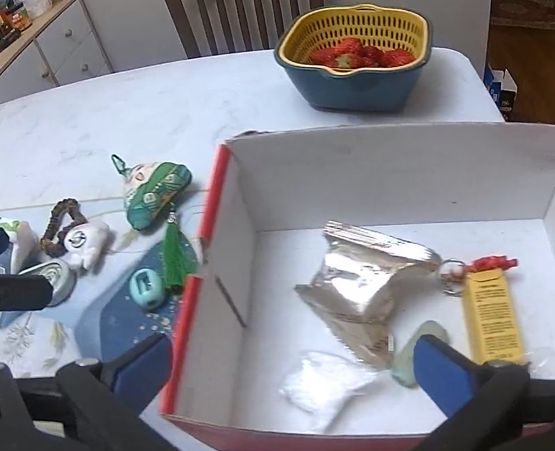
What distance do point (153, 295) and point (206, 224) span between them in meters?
0.111

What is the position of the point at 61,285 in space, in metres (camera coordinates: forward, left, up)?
(0.371, 0.206, -0.055)

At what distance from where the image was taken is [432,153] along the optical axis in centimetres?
30.0

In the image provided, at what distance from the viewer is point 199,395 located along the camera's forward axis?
0.757 ft

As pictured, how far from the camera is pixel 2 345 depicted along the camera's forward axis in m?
0.355

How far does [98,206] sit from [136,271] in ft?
0.375

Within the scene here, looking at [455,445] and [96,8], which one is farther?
[96,8]

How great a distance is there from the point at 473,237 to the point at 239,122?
29.4 centimetres

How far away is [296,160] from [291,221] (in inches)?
2.60

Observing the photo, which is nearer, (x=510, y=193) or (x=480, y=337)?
(x=480, y=337)

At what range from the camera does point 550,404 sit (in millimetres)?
71

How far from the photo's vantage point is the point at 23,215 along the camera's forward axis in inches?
18.59

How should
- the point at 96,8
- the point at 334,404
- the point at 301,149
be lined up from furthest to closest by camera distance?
the point at 96,8 → the point at 301,149 → the point at 334,404

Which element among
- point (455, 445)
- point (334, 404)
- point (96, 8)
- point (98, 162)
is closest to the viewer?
point (455, 445)

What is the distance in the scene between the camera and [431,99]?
0.465m

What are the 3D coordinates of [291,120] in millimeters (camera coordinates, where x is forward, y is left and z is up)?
(481, -15, 120)

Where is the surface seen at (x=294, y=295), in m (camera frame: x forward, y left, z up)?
(0.333, -0.013, -0.054)

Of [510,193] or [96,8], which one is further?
[96,8]

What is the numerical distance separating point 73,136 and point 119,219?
21.9 centimetres

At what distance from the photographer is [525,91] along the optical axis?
150.8 centimetres

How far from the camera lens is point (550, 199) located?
0.312 metres

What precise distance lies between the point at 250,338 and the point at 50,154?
42.5 centimetres

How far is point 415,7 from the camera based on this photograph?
108.0cm
